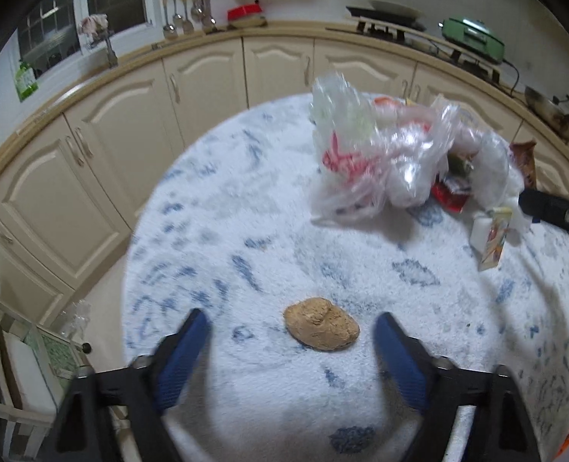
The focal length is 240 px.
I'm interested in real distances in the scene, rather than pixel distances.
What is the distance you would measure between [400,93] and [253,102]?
2.651ft

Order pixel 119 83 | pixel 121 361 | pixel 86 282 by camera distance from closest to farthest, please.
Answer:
pixel 119 83, pixel 121 361, pixel 86 282

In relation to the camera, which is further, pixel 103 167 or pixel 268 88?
pixel 268 88

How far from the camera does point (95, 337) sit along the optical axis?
0.783 meters

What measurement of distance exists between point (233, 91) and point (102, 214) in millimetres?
860

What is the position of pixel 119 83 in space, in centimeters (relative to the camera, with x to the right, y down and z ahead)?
(-61.6, -55.6, 61.0)

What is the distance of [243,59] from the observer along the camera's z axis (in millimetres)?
976

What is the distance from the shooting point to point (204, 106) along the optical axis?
998 mm

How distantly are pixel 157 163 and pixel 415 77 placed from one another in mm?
1121

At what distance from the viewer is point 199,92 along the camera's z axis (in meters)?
0.932

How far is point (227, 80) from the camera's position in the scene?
1.003 metres

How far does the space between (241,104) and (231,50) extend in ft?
1.061

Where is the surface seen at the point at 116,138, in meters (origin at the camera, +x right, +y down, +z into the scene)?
(-0.671, -0.378, 0.737)

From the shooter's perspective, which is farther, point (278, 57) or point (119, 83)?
point (278, 57)

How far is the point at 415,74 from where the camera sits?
2.053 ft

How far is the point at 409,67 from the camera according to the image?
0.622 metres

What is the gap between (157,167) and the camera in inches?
38.69
